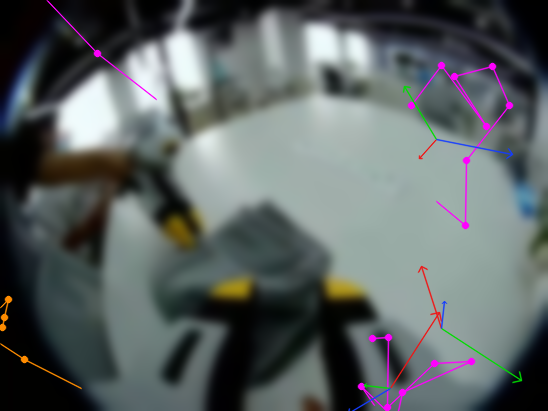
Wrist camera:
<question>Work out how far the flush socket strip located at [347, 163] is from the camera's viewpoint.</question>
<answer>37.0 cm from the camera.</answer>
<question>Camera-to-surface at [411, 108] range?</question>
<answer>It's about 165.1 cm away.</answer>
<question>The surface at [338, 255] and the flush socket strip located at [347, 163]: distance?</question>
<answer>22.3 cm</answer>
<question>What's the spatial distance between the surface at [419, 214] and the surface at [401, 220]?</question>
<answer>Looks like 4.5 cm.</answer>
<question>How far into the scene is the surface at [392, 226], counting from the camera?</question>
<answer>I'd say 23.6 cm.</answer>
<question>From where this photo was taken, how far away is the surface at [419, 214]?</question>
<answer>Approximately 24.1 cm.</answer>
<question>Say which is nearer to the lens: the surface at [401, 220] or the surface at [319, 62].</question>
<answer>The surface at [401, 220], it seems.</answer>
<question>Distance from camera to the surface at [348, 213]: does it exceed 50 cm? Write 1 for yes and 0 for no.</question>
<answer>0</answer>
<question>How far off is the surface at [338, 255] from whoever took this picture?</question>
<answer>The surface at [338, 255] sits about 22.0 cm away.</answer>
